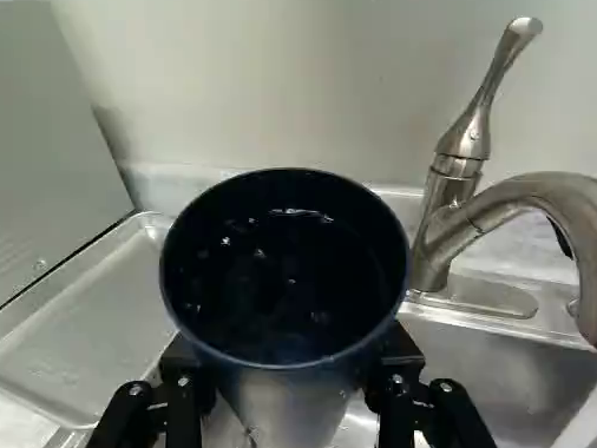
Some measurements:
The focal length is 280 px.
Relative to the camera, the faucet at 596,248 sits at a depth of 125 mm.
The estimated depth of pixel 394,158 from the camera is 408 mm.
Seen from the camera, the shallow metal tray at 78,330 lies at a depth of 315 mm.
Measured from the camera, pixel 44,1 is 341 mm away.
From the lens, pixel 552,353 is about 306 mm away.
